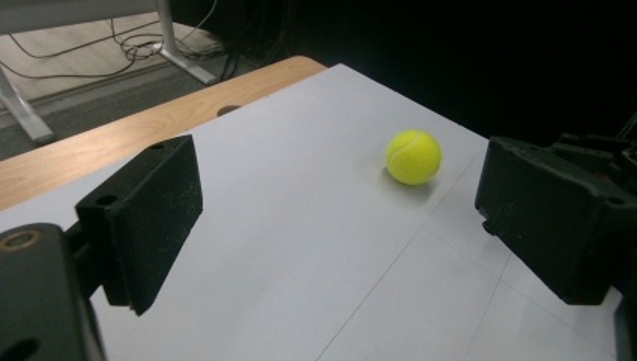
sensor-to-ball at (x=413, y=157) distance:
37.2 cm
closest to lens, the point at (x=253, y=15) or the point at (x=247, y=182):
The point at (x=247, y=182)
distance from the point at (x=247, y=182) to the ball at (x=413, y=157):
19.3 cm
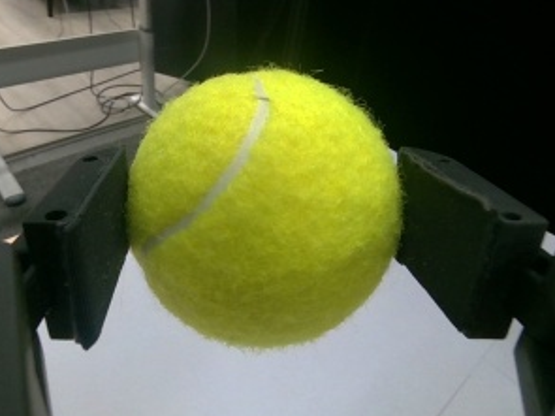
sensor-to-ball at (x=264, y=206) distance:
8.3 cm
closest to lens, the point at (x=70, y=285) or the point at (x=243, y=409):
The point at (x=70, y=285)
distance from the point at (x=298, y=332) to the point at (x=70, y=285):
5.1 cm
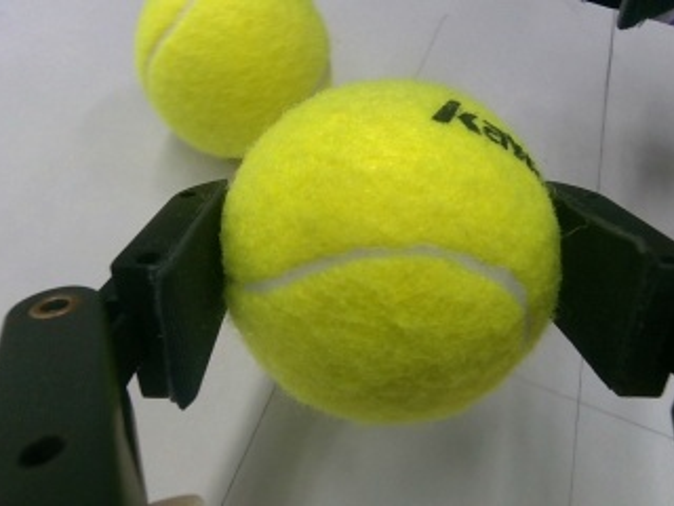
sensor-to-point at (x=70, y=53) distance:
20.7 cm
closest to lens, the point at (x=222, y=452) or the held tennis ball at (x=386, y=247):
The held tennis ball at (x=386, y=247)
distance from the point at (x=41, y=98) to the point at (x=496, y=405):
21.1 cm
